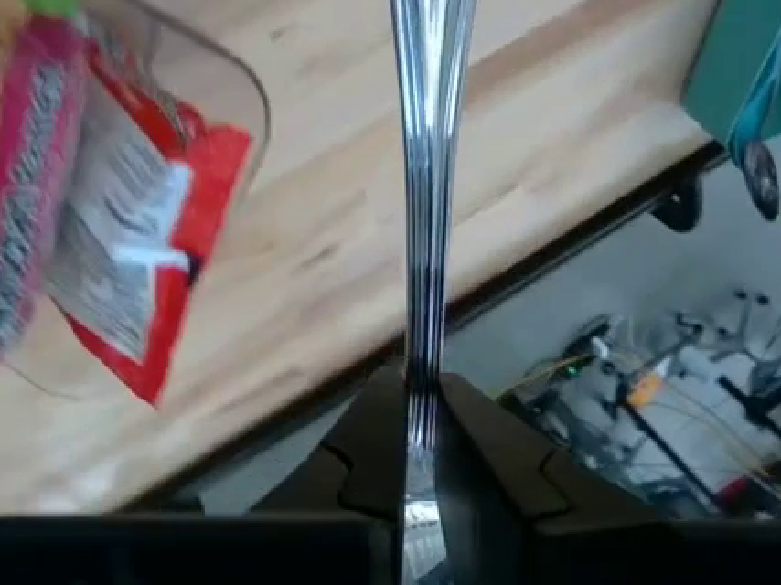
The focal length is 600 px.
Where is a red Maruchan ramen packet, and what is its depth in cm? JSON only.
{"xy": [160, 161], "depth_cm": 20.8}
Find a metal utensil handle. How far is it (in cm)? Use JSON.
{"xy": [436, 97], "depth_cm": 9.0}
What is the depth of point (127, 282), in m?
0.222
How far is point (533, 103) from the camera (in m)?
0.428
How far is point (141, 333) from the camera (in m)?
0.237
